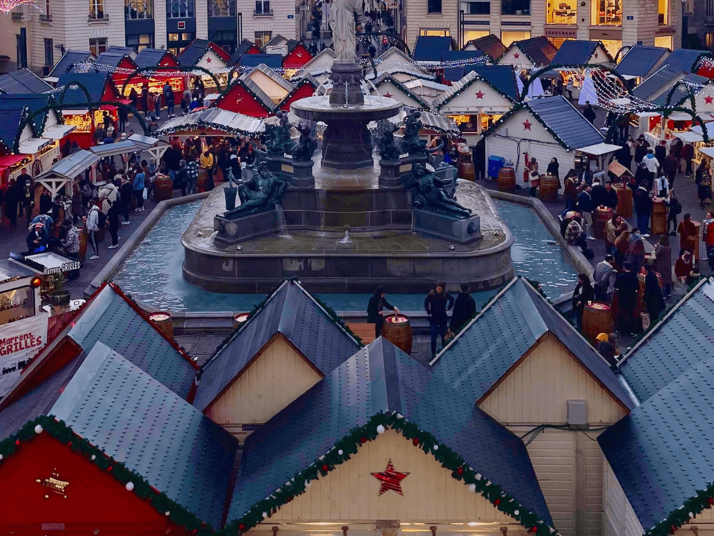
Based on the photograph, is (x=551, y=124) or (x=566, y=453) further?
(x=551, y=124)

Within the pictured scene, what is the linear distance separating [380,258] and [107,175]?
518 inches

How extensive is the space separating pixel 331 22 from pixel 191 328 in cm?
1041

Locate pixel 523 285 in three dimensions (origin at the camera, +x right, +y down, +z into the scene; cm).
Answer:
(183, 19, 1377)

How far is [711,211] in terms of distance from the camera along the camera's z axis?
105 ft

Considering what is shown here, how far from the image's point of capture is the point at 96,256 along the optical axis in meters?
27.3

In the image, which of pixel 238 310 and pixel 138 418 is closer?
pixel 138 418

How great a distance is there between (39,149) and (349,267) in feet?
42.5

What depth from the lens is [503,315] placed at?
13439 mm

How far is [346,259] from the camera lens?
78.9 feet

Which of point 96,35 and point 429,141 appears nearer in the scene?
point 429,141

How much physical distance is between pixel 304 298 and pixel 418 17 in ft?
205

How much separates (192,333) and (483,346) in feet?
32.1

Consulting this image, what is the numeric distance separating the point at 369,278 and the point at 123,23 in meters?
52.3

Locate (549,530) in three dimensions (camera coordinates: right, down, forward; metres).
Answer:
(1.58, 2.15, 10.30)

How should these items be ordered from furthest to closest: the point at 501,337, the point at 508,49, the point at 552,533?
the point at 508,49, the point at 501,337, the point at 552,533

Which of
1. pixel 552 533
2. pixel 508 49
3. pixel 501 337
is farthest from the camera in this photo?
pixel 508 49

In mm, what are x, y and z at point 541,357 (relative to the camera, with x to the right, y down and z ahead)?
(1741, 846, 11837)

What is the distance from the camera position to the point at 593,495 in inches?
476

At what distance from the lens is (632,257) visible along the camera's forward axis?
918 inches

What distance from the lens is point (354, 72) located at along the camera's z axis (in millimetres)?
28275

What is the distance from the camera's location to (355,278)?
24072 mm

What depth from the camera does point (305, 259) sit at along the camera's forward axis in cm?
2406
